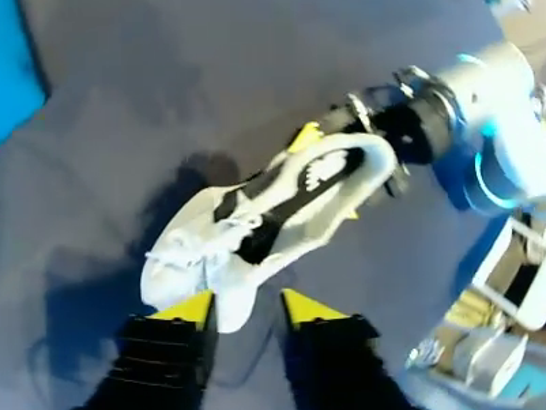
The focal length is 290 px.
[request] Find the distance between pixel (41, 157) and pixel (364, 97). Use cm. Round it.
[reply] approx. 44 cm
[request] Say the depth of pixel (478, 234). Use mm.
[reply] approx. 475 mm
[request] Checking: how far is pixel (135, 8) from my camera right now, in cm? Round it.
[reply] approx. 28 cm
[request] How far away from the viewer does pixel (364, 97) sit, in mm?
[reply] approx. 380 mm
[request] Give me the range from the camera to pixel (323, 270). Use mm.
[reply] approx. 369 mm
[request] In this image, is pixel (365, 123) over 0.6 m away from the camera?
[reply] no
